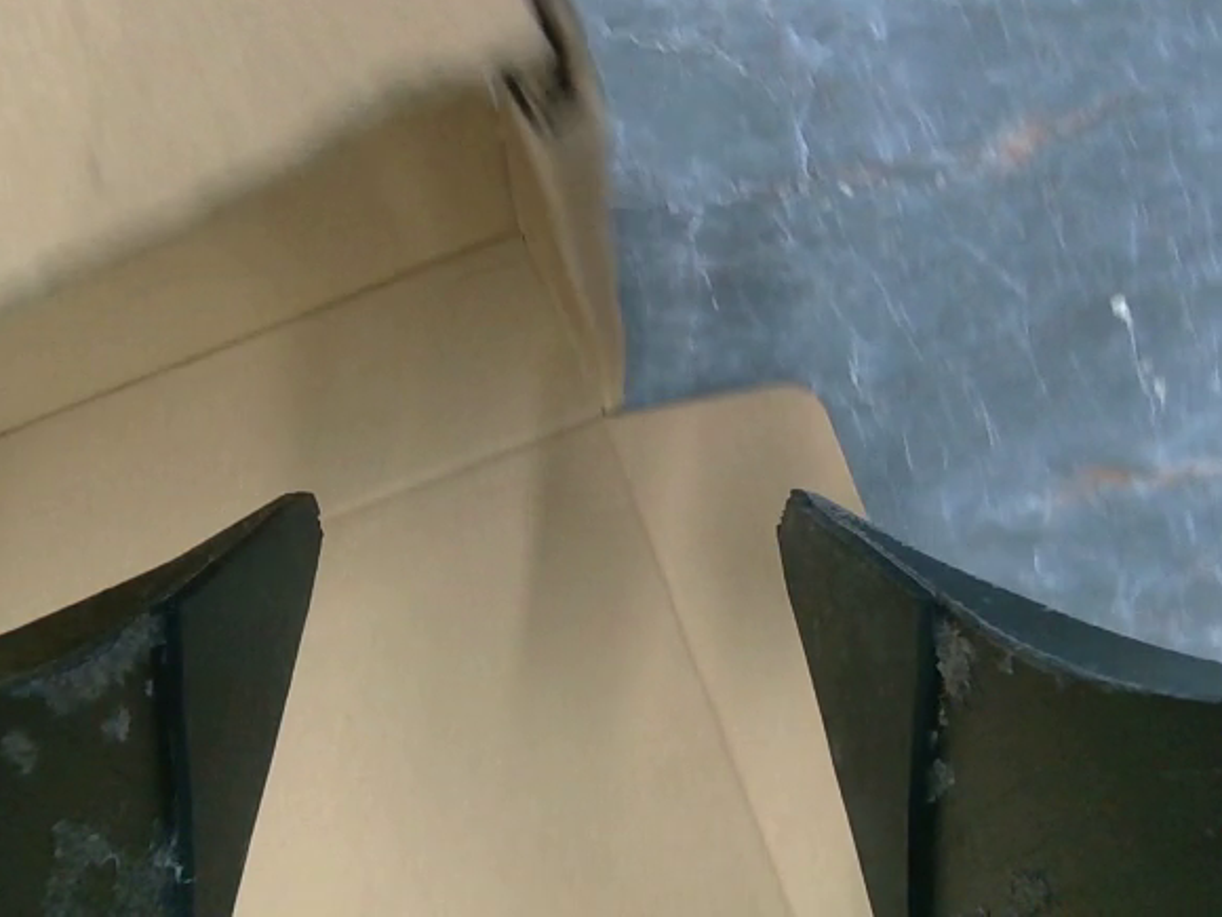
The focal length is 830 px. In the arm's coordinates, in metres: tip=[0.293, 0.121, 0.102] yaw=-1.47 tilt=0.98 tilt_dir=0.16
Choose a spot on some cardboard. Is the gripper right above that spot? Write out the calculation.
Cardboard: at (550, 715)
Spot straight below the gripper: (572, 506)
Gap right in the image ≈ -0.007 m
Gap up in the image ≈ -0.059 m
Image right, in the arm's axes = (cos(yaw), sin(yaw)) = (cos(-1.47), sin(-1.47)) = (0.101, -0.995)
Image up, in the arm's axes = (-sin(yaw), cos(yaw)) = (0.995, 0.101)
Move = gap right * image right + gap up * image up = -0.007 * (0.101, -0.995) + (-0.059) * (0.995, 0.101) = (-0.059, 0.001) m
New position = tip + move = (0.293, 0.121) + (-0.059, 0.001) = (0.234, 0.122) m
Length of the move = sqrt((-0.059)^2 + 0.001^2) = 0.059 m
Lined up (within 0.02 m)? 0.059 >= 0.02, so no
